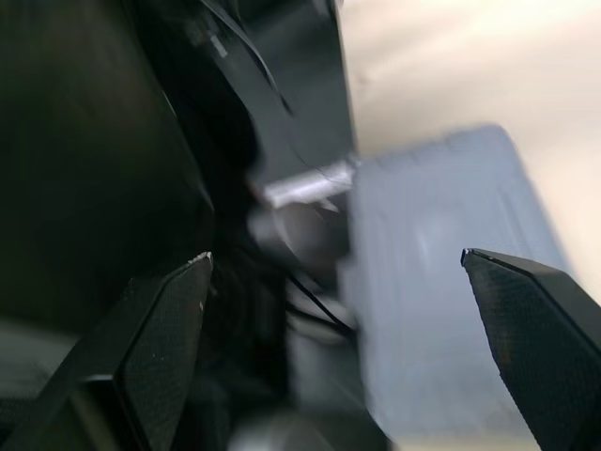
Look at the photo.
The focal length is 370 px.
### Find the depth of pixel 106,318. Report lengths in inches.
About 2.6in.

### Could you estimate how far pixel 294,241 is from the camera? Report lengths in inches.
Roughly 16.9in from the viewpoint.

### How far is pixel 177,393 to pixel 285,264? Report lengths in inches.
Close to 14.2in.

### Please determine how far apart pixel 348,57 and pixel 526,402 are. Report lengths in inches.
Somewhere around 16.4in.

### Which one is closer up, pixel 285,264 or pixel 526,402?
pixel 526,402

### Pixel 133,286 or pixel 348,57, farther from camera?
It would be pixel 348,57.

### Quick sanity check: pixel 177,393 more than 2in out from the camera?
Yes.

